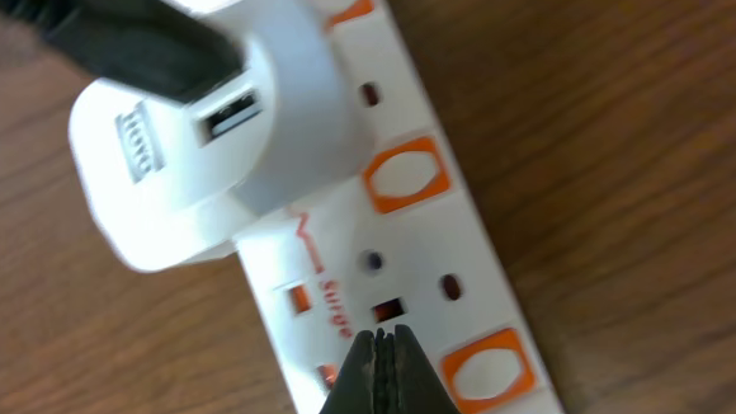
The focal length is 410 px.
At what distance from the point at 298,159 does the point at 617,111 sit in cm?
9.3

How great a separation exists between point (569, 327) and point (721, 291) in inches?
1.57

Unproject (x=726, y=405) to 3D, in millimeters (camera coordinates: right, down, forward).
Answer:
(96, 53, 108)

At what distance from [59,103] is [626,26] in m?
0.205

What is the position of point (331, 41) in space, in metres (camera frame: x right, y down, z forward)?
(-0.008, -0.035, 0.086)

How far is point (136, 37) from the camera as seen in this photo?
61mm

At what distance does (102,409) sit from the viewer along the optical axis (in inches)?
6.23

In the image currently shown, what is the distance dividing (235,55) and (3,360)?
0.184 m

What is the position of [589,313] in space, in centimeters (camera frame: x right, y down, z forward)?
(6.4, 3.0, 11.7)

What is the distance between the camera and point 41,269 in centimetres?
16.7

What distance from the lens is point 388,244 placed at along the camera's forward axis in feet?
0.348

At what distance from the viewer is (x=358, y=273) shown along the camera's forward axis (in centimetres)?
10.8

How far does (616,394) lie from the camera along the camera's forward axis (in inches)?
4.51

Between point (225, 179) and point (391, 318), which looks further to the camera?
point (391, 318)

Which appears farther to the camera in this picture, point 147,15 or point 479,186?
point 479,186

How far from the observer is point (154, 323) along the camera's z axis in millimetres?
153

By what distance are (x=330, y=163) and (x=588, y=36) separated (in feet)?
0.289

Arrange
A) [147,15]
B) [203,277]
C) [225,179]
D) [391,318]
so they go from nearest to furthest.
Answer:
1. [147,15]
2. [225,179]
3. [391,318]
4. [203,277]

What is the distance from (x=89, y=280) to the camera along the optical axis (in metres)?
0.161

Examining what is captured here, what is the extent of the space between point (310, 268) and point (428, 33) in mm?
81

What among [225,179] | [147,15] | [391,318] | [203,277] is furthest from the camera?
[203,277]

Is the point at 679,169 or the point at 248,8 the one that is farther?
the point at 679,169

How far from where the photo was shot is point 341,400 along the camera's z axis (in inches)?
2.53
